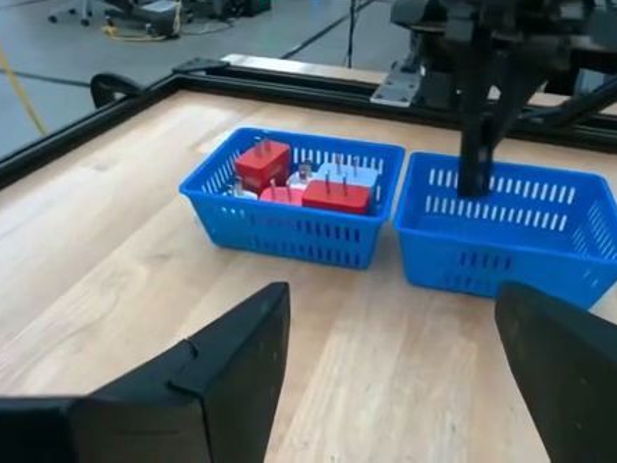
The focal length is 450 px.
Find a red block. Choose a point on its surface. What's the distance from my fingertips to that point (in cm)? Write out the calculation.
Where the fingertips would meet: pixel (391, 296), depth ≈ 11.0 cm
Red block: pixel (266, 164), depth ≈ 35.4 cm
Ahead = object depth - fingertip depth = 35.4 - 11.0 = 24.4 cm
Right of the fingertips ≈ -7.6 cm
Down from the fingertips ≈ -6.1 cm
Distance = √(ahead² + right² + down²) = √(24.4² + (-7.6)² + (-6.1)²) = 26.3 cm
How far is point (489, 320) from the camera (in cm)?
30.2
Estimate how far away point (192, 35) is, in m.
3.850
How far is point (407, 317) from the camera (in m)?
0.302
